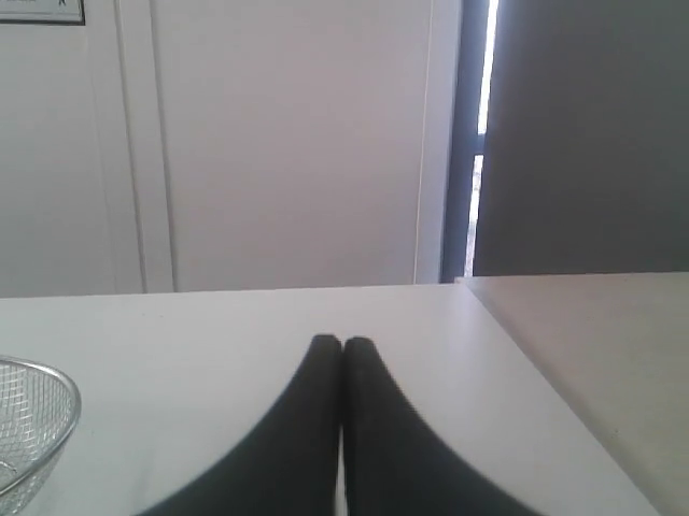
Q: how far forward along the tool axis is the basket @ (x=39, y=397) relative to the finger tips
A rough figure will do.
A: 28 cm
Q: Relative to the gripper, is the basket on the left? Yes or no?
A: yes
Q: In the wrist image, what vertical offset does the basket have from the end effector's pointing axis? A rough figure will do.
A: down by 21 cm
